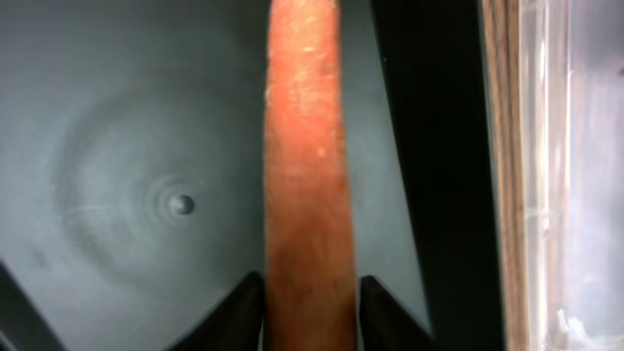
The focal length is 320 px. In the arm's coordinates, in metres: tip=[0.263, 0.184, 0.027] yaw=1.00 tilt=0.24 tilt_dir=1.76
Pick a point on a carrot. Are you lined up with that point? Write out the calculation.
Carrot: at (310, 269)
Where the gripper would land: (309, 288)
Offset right in the picture ≈ -0.003 m
Offset up in the picture ≈ 0.016 m
Picture right, in the arm's axes = (cos(yaw), sin(yaw)) = (cos(1.00), sin(1.00)) = (0.540, 0.841)
Picture up, in the arm's axes = (-sin(yaw), cos(yaw)) = (-0.841, 0.540)
Move = offset right * picture right + offset up * picture up = -0.003 * (0.540, 0.841) + 0.016 * (-0.841, 0.540) = (-0.015, 0.006) m
Target = tip + move = (0.263, 0.184) + (-0.015, 0.006) = (0.248, 0.190) m
Distance to move = sqrt((-0.015)^2 + 0.006^2) = 0.016 m
Lined up (within 0.02 m)? 0.016 < 0.02, so yes
